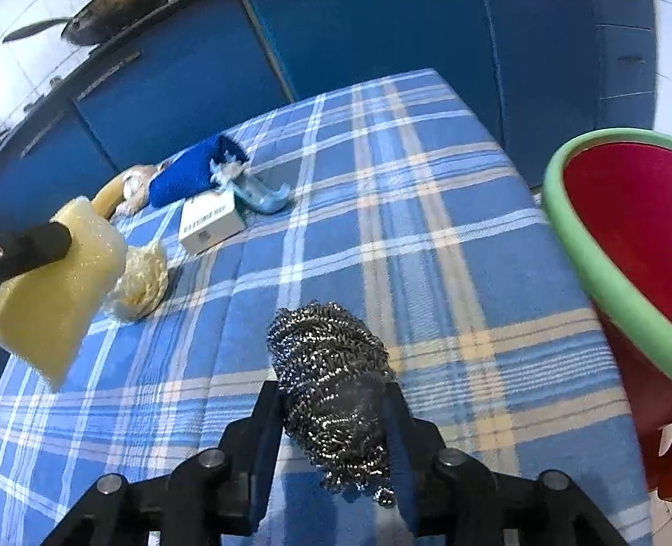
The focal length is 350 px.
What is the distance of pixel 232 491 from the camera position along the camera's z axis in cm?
6.6

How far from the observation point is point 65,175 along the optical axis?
0.57 m

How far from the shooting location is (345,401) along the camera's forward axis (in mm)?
106

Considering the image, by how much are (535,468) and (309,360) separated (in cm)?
8.8

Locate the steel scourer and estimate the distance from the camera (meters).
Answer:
[330,375], 0.111 meters

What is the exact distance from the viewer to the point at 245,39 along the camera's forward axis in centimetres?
52.1

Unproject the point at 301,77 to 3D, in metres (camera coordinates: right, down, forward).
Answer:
(-0.064, -0.376, 0.596)

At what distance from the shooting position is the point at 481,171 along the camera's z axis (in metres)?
0.21

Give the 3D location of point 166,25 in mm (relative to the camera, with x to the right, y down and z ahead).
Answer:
(-298, -454, 458)

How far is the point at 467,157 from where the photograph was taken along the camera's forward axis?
22.2cm

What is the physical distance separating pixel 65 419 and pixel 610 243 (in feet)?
1.73

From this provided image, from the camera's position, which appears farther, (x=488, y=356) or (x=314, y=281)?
(x=314, y=281)

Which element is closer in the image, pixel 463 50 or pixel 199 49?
pixel 199 49

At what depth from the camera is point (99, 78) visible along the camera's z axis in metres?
0.47

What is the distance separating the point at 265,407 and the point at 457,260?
0.12 meters

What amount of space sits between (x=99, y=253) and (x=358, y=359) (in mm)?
131

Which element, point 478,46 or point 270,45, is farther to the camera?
point 478,46

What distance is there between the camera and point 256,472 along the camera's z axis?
7.3cm
